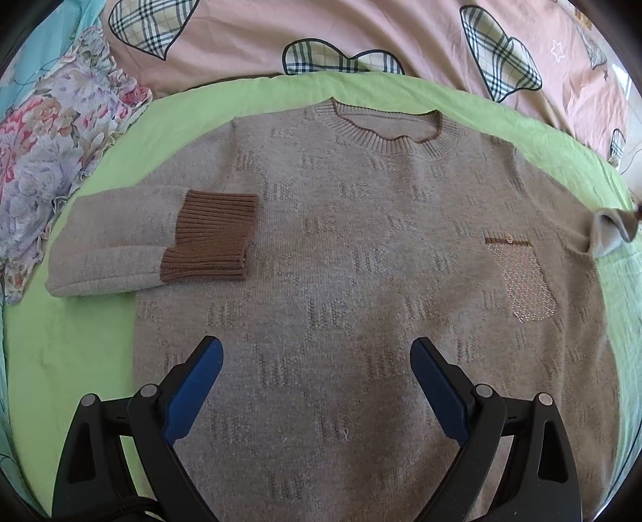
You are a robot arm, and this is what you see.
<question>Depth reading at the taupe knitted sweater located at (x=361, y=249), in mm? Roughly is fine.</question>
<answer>roughly 172 mm</answer>
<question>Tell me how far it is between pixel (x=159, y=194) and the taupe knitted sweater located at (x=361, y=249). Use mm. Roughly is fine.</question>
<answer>roughly 177 mm</answer>
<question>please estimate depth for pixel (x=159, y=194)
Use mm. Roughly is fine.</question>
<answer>roughly 178 mm</answer>
